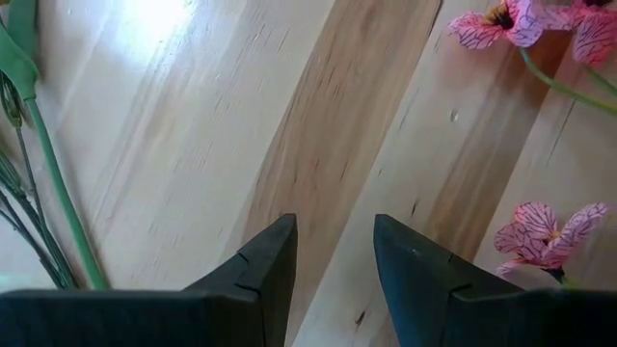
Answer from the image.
Measured along the approach axis, the fingertips are short of the thin stem located at x=592, y=73 by 0.010 m.
In the photo, the thin stem located at x=592, y=73 is found to the right of the gripper.
To point right at the thin stem located at x=592, y=73, the image-frame shift for the gripper is up.
